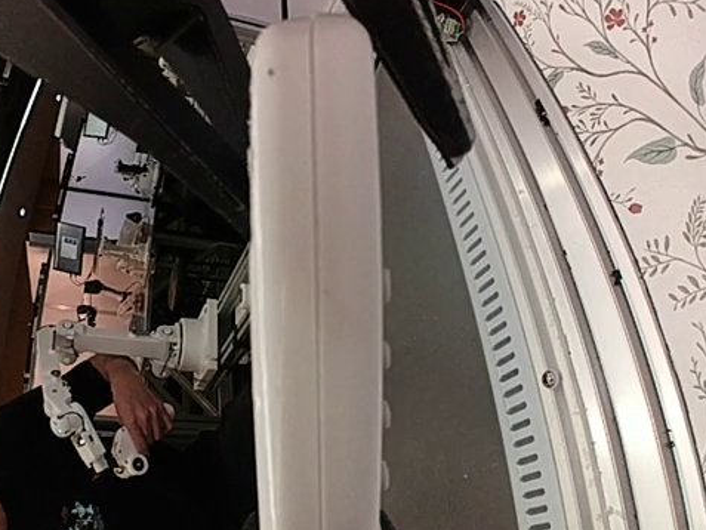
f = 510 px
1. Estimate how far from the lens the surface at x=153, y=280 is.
293.8 centimeters
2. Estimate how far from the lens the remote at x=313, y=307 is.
5.9 centimeters
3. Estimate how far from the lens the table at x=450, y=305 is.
37.9 centimeters
